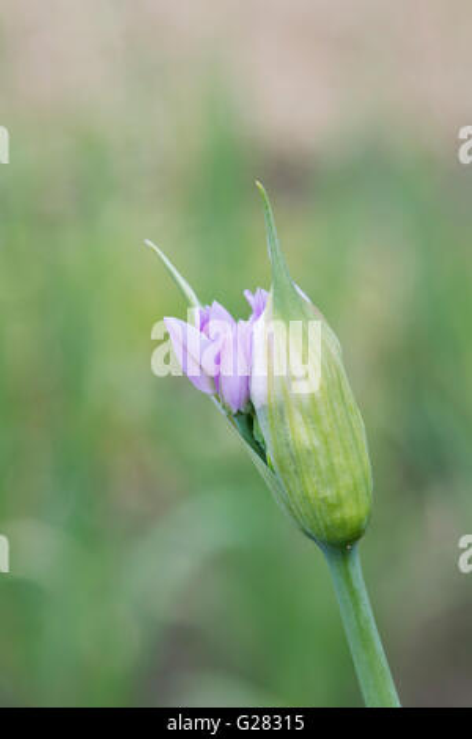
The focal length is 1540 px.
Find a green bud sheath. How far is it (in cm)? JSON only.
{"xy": [309, 415], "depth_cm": 17.1}
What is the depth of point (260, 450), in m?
0.18
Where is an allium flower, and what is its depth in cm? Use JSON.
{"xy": [295, 431], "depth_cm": 17.0}
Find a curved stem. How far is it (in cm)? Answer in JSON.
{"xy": [361, 628], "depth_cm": 16.8}
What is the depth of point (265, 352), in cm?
16.9
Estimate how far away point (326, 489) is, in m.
0.17
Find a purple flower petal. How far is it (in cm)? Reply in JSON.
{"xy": [192, 352], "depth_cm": 17.2}
